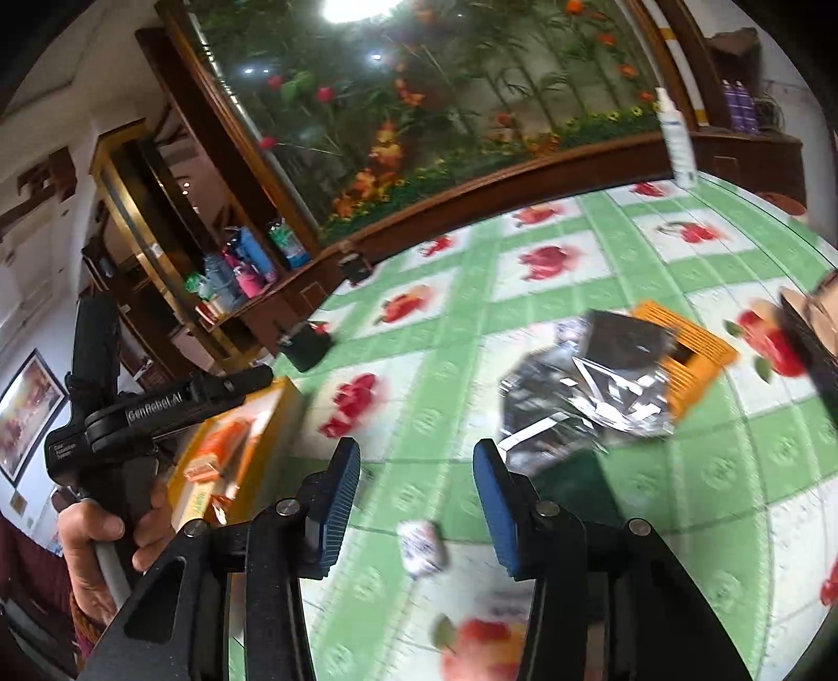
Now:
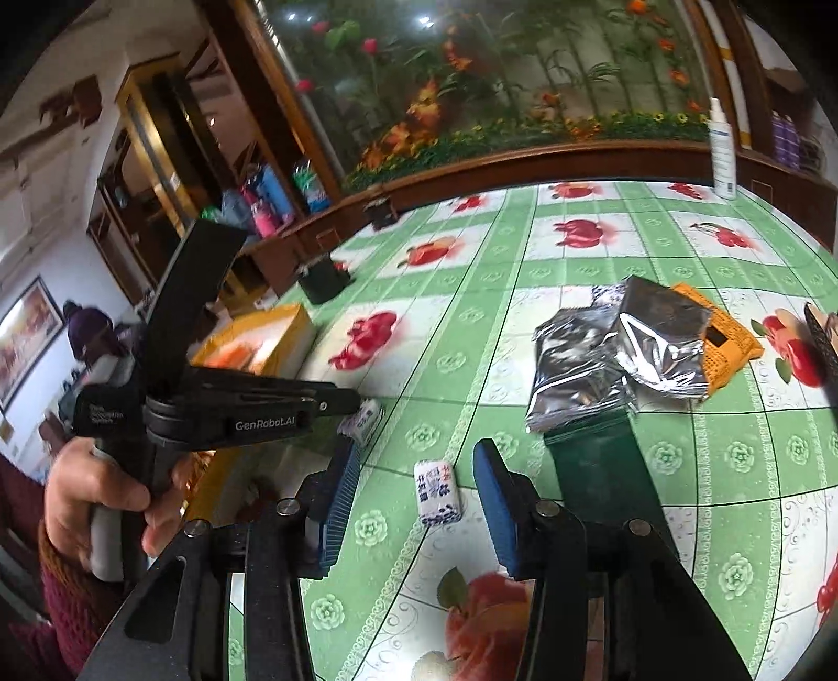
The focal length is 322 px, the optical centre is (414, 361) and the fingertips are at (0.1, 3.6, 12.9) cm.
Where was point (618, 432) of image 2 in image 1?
[587, 474]
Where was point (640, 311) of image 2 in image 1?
[599, 349]
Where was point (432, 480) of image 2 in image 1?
[416, 540]
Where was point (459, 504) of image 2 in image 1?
[444, 559]
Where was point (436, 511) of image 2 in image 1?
[422, 567]
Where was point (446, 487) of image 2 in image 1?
[430, 547]
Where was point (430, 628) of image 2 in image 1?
[426, 668]
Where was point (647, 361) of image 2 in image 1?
[606, 402]
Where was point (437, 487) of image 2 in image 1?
[421, 546]
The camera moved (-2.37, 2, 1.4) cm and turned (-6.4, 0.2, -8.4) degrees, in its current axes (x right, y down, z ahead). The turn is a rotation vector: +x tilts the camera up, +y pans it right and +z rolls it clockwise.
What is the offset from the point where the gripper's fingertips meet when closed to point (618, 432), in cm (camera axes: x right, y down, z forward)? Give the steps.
Same point in image 1: (587, 474)
Lens distortion: too large to triangulate
Estimated depth ≈ 14.5 cm
Right of the camera ≈ 11.0 cm
Down from the camera ≈ 3.9 cm
Offset = (right, down, depth) − fingertips = (11.0, 3.9, 14.5) − (0.1, 3.6, 12.9) = (10.9, 0.3, 1.6) cm
Between the fingers? no
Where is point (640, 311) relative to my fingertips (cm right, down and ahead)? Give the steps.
Same point in image 1: (599, 349)
Lens distortion: too large to triangulate
Estimated depth ≈ 15.1 cm
Right of the camera ≈ 13.1 cm
Down from the camera ≈ -2.9 cm
Offset = (right, down, depth) − fingertips = (13.1, -2.9, 15.1) − (0.1, 3.6, 12.9) = (13.0, -6.5, 2.2) cm
Between the fingers? no
